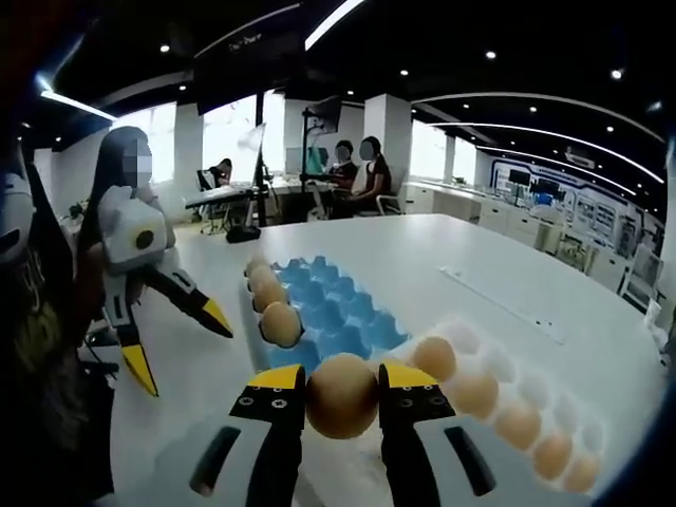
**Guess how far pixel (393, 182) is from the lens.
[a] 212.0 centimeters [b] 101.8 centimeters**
a

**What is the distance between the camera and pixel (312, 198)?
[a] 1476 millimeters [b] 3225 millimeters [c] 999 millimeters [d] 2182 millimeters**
d

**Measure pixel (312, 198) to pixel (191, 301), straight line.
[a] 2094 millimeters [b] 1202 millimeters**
a

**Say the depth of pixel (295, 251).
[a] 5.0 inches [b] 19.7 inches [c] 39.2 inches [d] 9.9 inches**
b

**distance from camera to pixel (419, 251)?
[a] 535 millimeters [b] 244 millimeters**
a

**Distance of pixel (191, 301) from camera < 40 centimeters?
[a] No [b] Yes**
b

